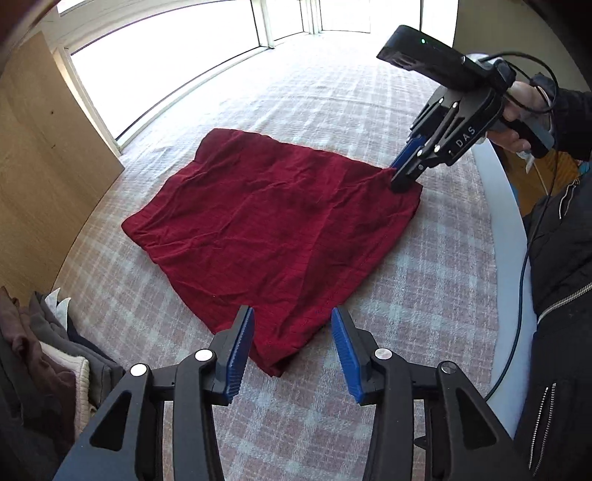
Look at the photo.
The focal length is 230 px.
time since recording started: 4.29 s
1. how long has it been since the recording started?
it's been 4.29 s since the recording started.
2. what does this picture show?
a handheld black gripper is at the corner of a dark red cloth on a plaid surface, while another gripper's blue-tipped fingers reach in from the bottom.
3. Please compute the straight-line distance between the crumpled dark-red knit garment seen at (273, 225) and the spot at pixel (356, 66). Answer in a sentence.
The crumpled dark-red knit garment seen at (273, 225) and the spot at pixel (356, 66) sit about 24.0 inches from each other.
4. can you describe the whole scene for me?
a dark red cloth is spread out on a plaid surface next to a window, with a gripper's blue-tipped fingers pointing at it from the bottom. on the right, a person in a dark jacket holds another black gripper at the cloth's corner. there's a wooden panel on the left and a pile of dark clothes or fabric in the lower left.
5. Is the spot at pixel (279, 303) or is the spot at pixel (313, 201) the farther one from the camera? Answer in a sentence.
Checking the spot at pixel (279, 303) against the spot at pixel (313, 201), the farther from the camera turns out to be the spot at pixel (313, 201).
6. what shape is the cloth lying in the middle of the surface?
roughly four-sided, with uneven edges
